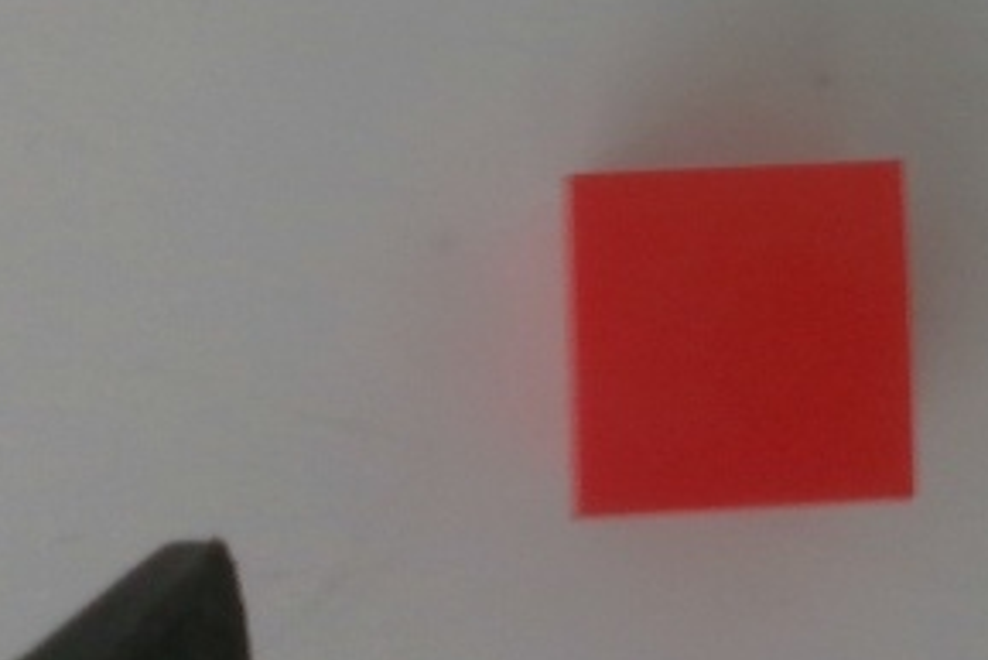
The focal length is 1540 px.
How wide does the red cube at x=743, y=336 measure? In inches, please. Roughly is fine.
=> approx. 2 in
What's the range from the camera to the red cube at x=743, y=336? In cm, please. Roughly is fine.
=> approx. 23 cm
